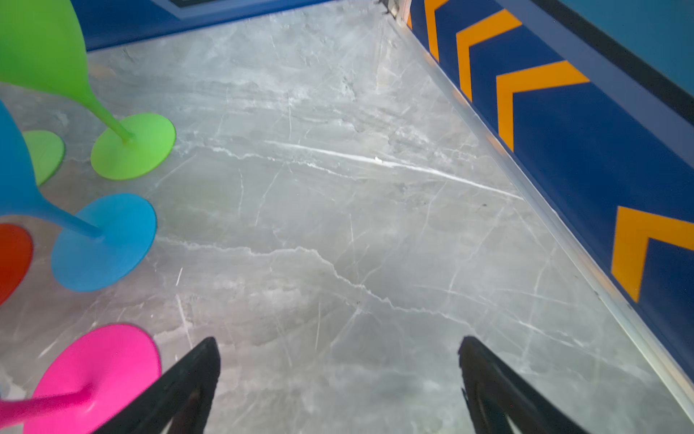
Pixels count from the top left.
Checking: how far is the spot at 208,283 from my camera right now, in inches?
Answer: Looks like 6.9 in.
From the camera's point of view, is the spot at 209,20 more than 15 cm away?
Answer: Yes.
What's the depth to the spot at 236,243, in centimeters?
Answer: Somewhere near 18.9 cm.
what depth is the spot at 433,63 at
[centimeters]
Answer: Approximately 35.1 cm.
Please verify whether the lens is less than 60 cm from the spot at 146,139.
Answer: Yes.
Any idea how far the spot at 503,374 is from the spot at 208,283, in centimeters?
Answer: Straight line: 17.7 cm.
